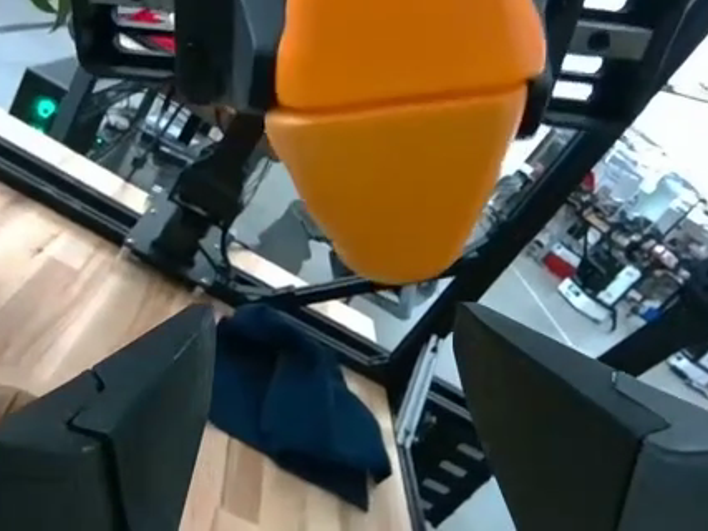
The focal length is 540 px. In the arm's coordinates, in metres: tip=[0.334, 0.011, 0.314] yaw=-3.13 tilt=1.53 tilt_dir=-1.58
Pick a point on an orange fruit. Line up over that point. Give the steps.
Orange fruit: pixel (408, 100)
Spot straight below the gripper: (346, 330)
Error right in the picture ~ -0.017 m, ignoring height (the point only appears right of the landing spot because of the viewpoint)
Error up in the picture ~ -0.004 m
Picture right, in the arm's axes = (cos(yaw), sin(yaw)) = (cos(-3.13), sin(-3.13)) = (-1.000, -0.012)
Picture up, in the arm's axes = (-sin(yaw), cos(yaw)) = (0.012, -1.000)
Move = error right * picture right + error up * picture up = -0.017 * (-1.000, -0.012) + (-0.004) * (0.012, -1.000) = (0.017, 0.004) m
New position = tip + move = (0.334, 0.011) + (0.017, 0.004) = (0.351, 0.015) m
Distance to move = sqrt(0.017**2 + 0.004**2) = 0.017 m
Lined up before moving (within 0.02 m)? 0.017 < 0.02, so yes
